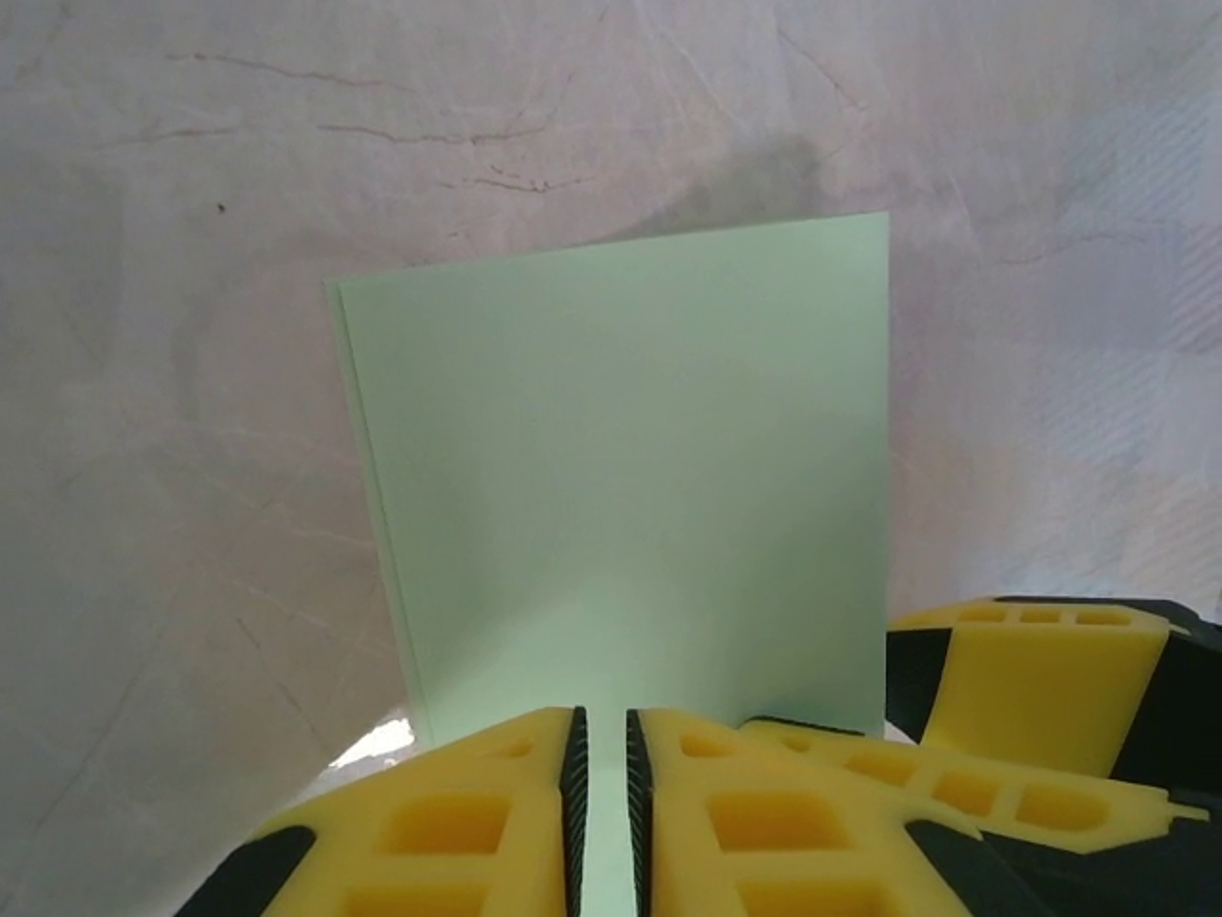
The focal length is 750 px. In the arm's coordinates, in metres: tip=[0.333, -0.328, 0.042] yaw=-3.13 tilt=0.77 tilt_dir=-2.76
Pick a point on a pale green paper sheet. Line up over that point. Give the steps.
Pale green paper sheet: pixel (621, 438)
Where the gripper would land: (515, 689)
Gap right in the image ~ 0.013 m
Gap up in the image ~ 0.036 m
Image right, in the arm's axes = (cos(yaw), sin(yaw)) = (cos(-3.13), sin(-3.13)) = (-1.000, -0.012)
Image up, in the arm's axes = (-sin(yaw), cos(yaw)) = (0.012, -1.000)
Move = gap right * image right + gap up * image up = 0.013 * (-1.000, -0.012) + 0.036 * (0.012, -1.000) = (-0.013, -0.036) m
Target = tip + move = (0.333, -0.328) + (-0.013, -0.036) = (0.320, -0.364) m
Distance to move = sqrt((-0.013)**2 + (-0.036)**2) = 0.038 m
Already lined up (within 0.02 m)? 0.038 >= 0.02, so no
